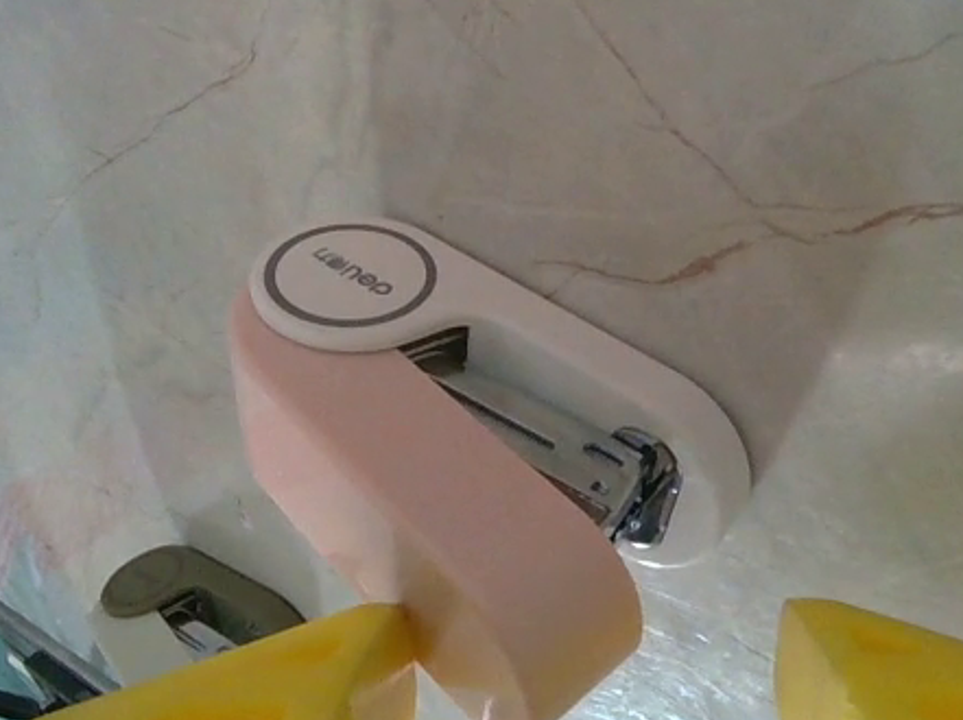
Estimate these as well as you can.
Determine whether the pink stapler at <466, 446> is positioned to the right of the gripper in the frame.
No.
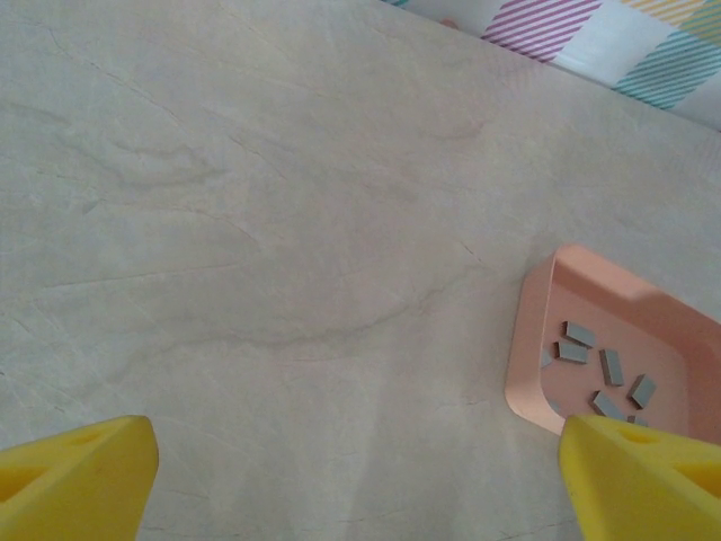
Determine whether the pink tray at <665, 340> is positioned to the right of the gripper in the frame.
Yes.
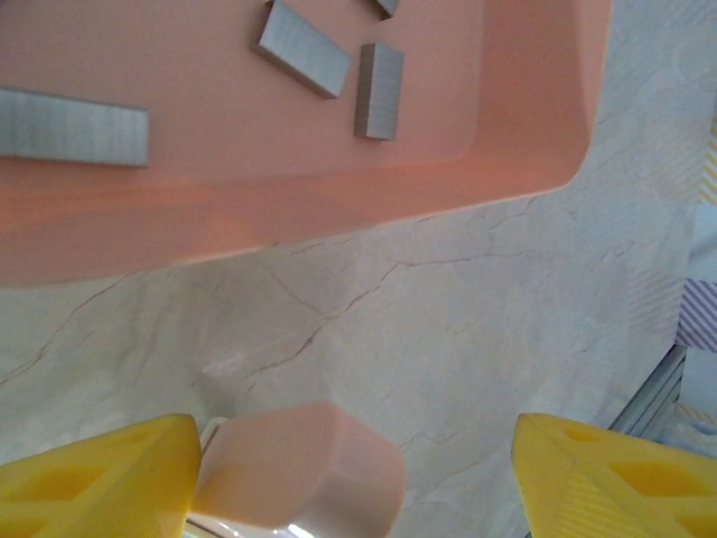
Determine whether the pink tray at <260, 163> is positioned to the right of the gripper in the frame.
No.
